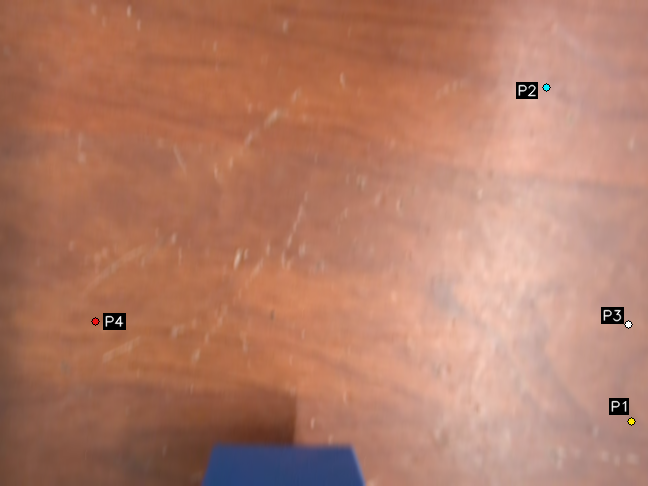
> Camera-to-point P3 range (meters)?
0.130 m.
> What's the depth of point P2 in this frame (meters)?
0.123 m.
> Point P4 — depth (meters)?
0.113 m.
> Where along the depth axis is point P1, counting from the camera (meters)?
0.131 m.
